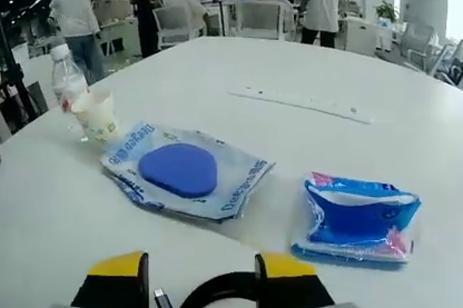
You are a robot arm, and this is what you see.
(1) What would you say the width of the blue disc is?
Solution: 98 millimeters
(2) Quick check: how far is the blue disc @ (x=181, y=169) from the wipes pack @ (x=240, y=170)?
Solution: 71 millimeters
